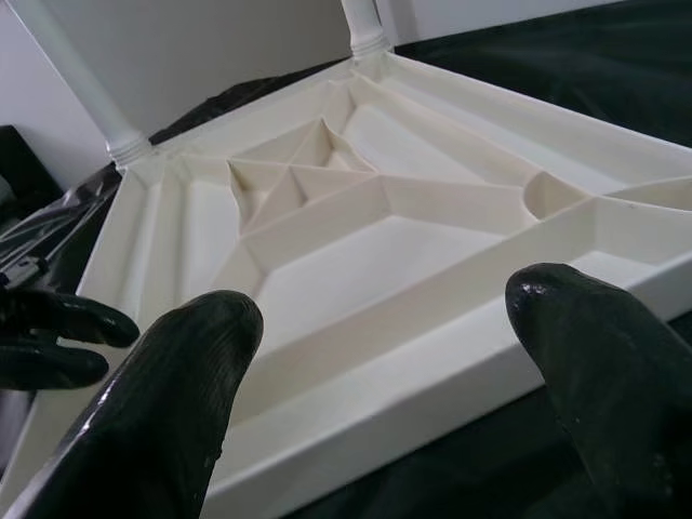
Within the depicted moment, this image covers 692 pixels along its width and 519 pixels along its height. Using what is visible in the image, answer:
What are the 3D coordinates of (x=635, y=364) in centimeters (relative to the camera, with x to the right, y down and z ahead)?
(4.2, 1.6, 6.3)

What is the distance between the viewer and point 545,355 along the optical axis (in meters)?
0.086

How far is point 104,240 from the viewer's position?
0.336 meters

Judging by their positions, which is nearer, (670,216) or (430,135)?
(670,216)

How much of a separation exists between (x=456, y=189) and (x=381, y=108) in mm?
238

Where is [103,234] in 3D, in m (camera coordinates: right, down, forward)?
(-0.190, -0.016, 0.342)

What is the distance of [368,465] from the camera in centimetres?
15.2

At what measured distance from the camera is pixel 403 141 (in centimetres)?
37.6

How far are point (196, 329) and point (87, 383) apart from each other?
17.0cm

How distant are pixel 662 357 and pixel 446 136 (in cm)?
29.0

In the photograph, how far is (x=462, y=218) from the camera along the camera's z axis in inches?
10.03

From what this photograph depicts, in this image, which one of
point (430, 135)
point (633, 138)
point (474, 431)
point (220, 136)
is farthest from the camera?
point (220, 136)

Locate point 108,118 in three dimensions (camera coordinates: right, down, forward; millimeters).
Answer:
(-264, -151, 485)

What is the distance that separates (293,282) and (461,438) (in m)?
0.148

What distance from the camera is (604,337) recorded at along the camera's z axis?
2.71 inches

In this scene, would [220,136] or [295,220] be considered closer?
[295,220]

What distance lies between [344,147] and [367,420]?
0.953 feet

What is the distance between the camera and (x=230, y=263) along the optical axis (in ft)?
0.892

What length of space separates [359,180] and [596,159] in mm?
140

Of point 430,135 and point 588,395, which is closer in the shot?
point 588,395

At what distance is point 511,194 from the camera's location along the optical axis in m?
0.225

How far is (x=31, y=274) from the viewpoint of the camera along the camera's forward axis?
25.7cm

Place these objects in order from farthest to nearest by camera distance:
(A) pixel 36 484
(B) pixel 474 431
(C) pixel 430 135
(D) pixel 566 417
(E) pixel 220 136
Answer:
1. (E) pixel 220 136
2. (C) pixel 430 135
3. (B) pixel 474 431
4. (D) pixel 566 417
5. (A) pixel 36 484
